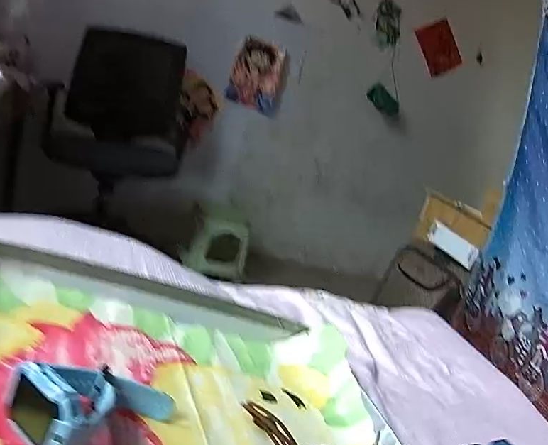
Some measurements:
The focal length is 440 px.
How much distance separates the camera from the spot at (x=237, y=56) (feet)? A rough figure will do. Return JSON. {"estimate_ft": 7}
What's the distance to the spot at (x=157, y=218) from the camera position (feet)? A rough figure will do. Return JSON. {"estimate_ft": 7}
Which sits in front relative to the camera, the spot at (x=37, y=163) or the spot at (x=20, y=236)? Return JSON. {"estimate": "spot at (x=20, y=236)"}
